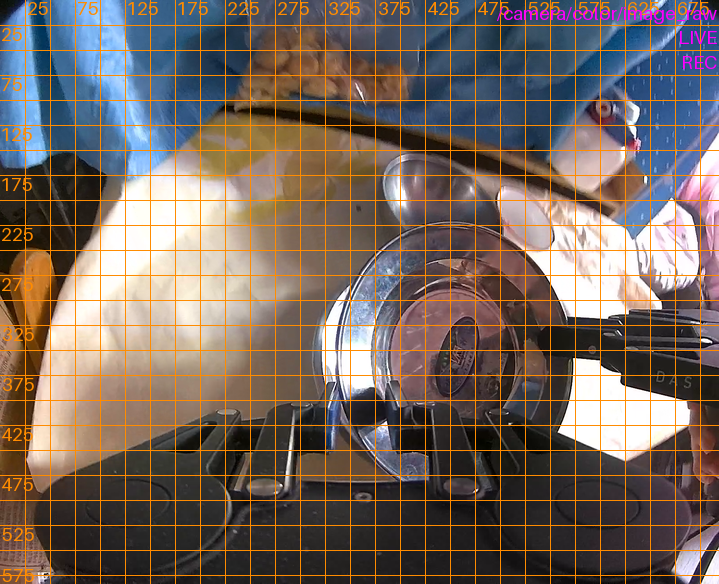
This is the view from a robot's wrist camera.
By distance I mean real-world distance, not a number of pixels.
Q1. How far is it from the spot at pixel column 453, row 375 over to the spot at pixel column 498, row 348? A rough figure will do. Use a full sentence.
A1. The direct distance between the spot at pixel column 453, row 375 and the spot at pixel column 498, row 348 works out to 34 millimeters.

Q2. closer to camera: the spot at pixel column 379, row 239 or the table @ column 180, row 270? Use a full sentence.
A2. Between the table @ column 180, row 270 and the spot at pixel column 379, row 239, the nearer to the camera turns out to be the table @ column 180, row 270.

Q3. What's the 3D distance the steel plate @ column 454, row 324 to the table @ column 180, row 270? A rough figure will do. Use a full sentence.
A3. distance from the steel plate @ column 454, row 324 to the table @ column 180, row 270 is roughly 199 millimeters

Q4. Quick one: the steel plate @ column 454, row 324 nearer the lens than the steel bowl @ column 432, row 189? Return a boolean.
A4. True

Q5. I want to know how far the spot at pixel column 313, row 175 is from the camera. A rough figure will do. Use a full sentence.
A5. The camera's distance to the spot at pixel column 313, row 175 comes out to 297 millimeters.

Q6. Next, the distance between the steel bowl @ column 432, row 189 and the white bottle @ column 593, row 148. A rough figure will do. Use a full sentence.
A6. In the real scene, the steel bowl @ column 432, row 189 and the white bottle @ column 593, row 148 are separated by 239 millimeters, point to point.

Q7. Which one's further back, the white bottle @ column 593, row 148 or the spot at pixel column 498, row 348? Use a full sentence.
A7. Measured from the camera, the farther of the white bottle @ column 593, row 148 and the spot at pixel column 498, row 348 is the white bottle @ column 593, row 148.

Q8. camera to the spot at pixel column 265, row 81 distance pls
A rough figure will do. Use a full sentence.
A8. From where the picture was taken, the spot at pixel column 265, row 81 is about 244 millimeters away.

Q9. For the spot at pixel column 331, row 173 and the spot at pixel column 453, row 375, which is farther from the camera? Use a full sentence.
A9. Of the two, the spot at pixel column 331, row 173 and the spot at pixel column 453, row 375, the farther is the spot at pixel column 331, row 173.

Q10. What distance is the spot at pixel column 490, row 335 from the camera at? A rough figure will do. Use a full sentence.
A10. The z-distance from the camera to the spot at pixel column 490, row 335 is 195 millimeters.

